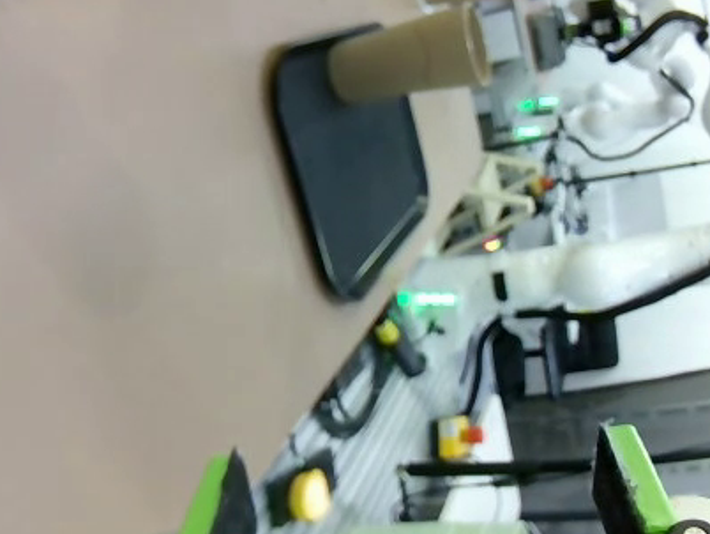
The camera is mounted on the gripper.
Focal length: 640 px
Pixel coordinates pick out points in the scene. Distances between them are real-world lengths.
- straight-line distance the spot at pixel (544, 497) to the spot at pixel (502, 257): 73 in
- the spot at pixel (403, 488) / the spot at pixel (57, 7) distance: 39 in
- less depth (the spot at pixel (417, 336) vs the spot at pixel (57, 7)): The spot at pixel (57, 7)
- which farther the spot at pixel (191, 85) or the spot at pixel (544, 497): The spot at pixel (544, 497)
